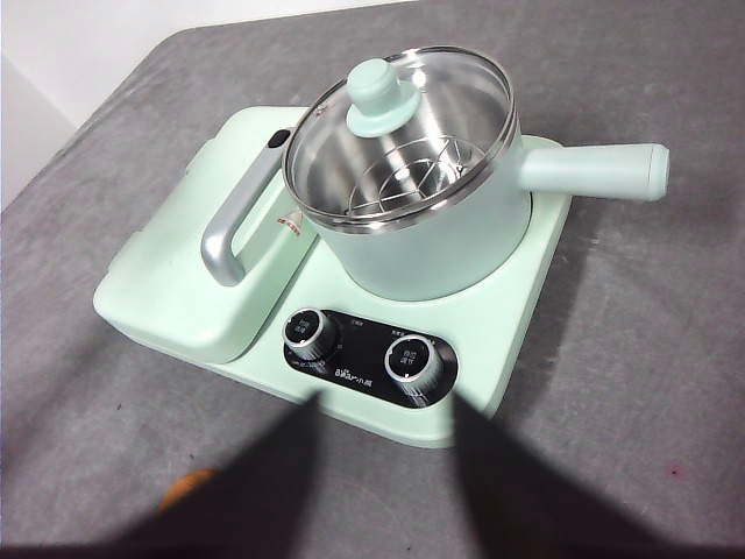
1. left shift needed to align gripper with the silver handle at (226, 268)?
yes
2. Ignoring left-right and up-down, how far ahead of the fingers along the gripper's axis is the silver handle at (226, 268)? A rough figure will do.
around 25 cm
